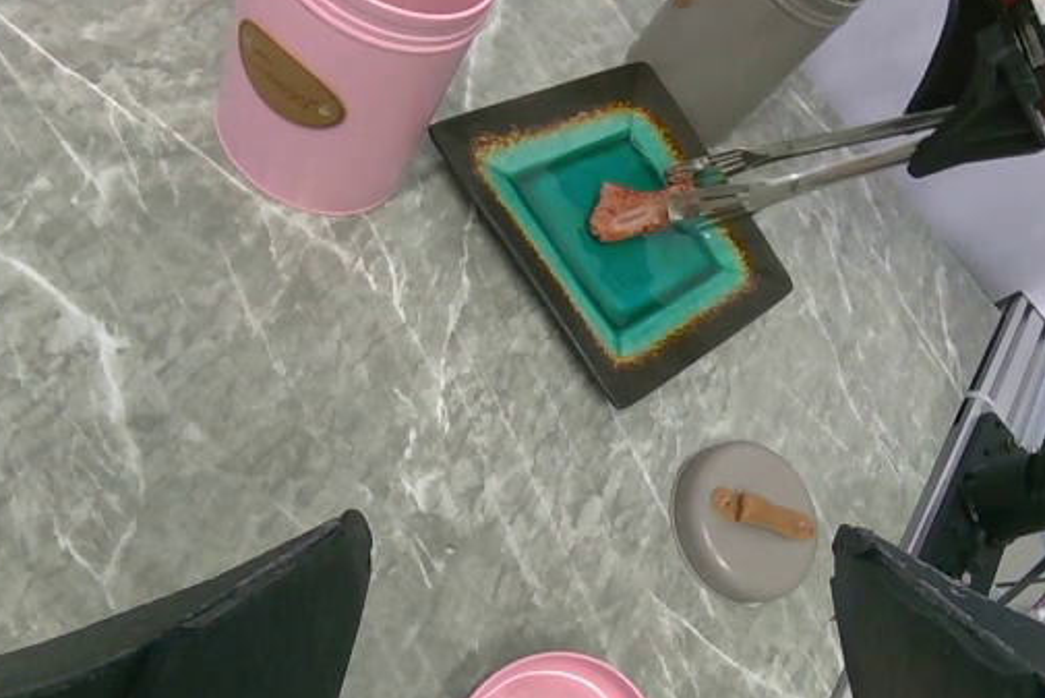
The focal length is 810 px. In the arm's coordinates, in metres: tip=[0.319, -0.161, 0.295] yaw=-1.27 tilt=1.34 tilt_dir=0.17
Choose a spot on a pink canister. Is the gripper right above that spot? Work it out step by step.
Pink canister: at (350, 40)
Where the gripper would land: (310, 695)
Offset right in the image ≈ -0.052 m, after correcting for the viewing angle (in raw pixels, the point is right of the landing spot)
Offset up in the image ≈ 0.250 m
Image right, in the arm's axes = (cos(yaw), sin(yaw)) = (cos(-1.27), sin(-1.27)) = (0.296, -0.955)
Image up, in the arm's axes = (-sin(yaw), cos(yaw)) = (0.955, 0.296)
Move = offset right * image right + offset up * image up = -0.052 * (0.296, -0.955) + 0.250 * (0.955, 0.296) = (0.223, 0.124) m
Target = tip + move = (0.319, -0.161) + (0.223, 0.124) = (0.542, -0.037) m
Length of the move = sqrt(0.223^2 + 0.124^2) = 0.255 m
Lined up (within 0.02 m)? 0.255 >= 0.02, so no
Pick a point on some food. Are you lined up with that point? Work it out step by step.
Food: at (625, 212)
Where the gripper would land: (310, 695)
Offset right in the image ≈ 0.144 m
Offset up in the image ≈ 0.321 m
Image right, in the arm's axes = (cos(yaw), sin(yaw)) = (cos(-1.27), sin(-1.27)) = (0.296, -0.955)
Image up, in the arm's axes = (-sin(yaw), cos(yaw)) = (0.955, 0.296)
Move = offset right * image right + offset up * image up = 0.144 * (0.296, -0.955) + 0.321 * (0.955, 0.296) = (0.349, -0.043) m
Target = tip + move = (0.319, -0.161) + (0.349, -0.043) = (0.668, -0.204) m
Length of the move = sqrt(0.349^2 + (-0.043)^2) = 0.352 m
Lined up (within 0.02 m)? 0.352 >= 0.02, so no
